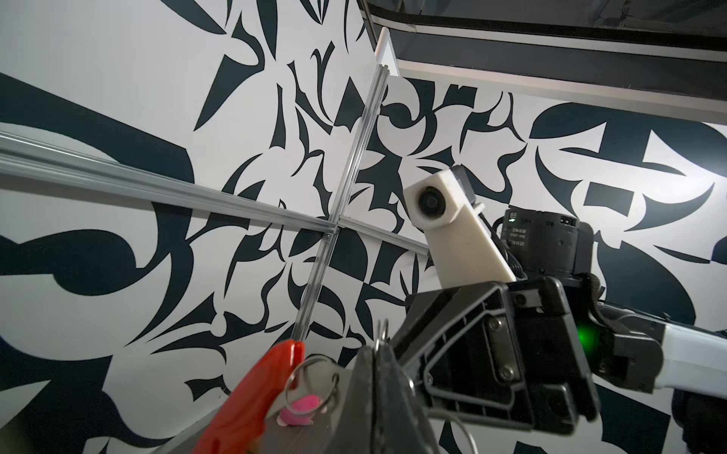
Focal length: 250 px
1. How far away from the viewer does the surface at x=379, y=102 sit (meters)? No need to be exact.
0.85
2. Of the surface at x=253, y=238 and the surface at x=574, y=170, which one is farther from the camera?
surface at x=574, y=170
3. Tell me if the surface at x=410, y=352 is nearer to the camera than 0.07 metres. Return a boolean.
False
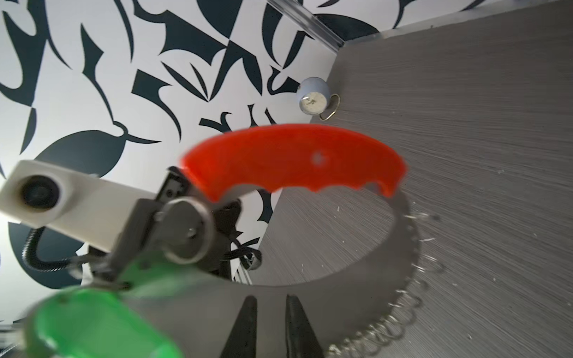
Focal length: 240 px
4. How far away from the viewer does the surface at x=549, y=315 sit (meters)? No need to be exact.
0.26
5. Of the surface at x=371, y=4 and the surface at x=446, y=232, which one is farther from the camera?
surface at x=371, y=4
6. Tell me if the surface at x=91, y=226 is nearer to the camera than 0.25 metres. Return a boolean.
True
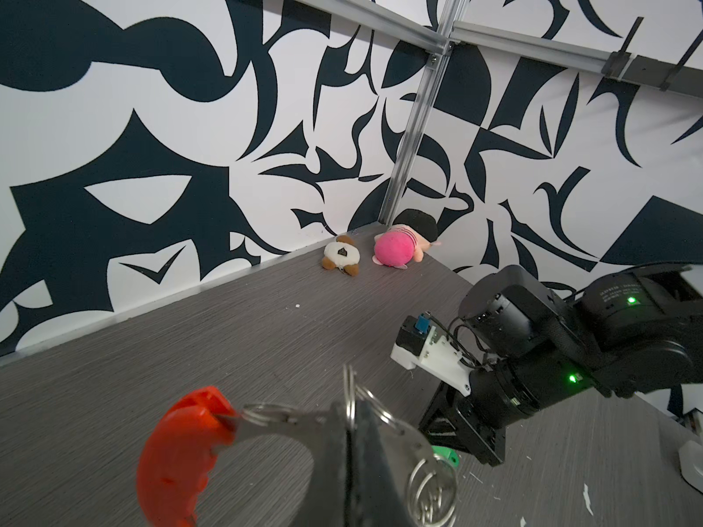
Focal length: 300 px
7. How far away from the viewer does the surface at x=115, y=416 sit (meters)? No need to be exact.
0.32
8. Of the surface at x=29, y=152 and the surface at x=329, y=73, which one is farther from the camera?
surface at x=329, y=73
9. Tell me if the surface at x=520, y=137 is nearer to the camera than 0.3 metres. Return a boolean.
False
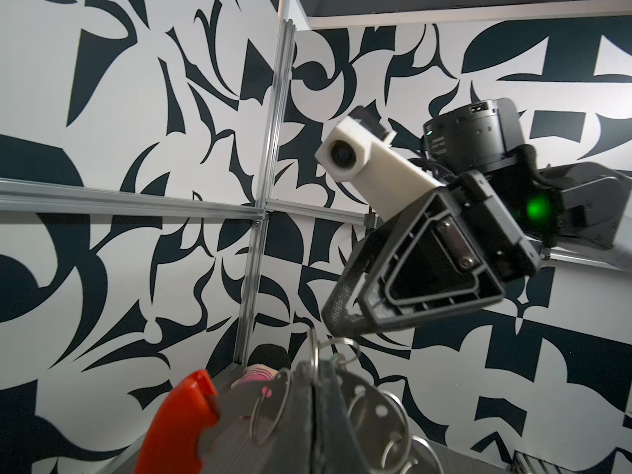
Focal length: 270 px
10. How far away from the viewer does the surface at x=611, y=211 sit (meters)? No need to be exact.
0.21
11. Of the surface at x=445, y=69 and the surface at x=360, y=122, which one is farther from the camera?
surface at x=445, y=69
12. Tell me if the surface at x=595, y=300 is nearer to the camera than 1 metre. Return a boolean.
True
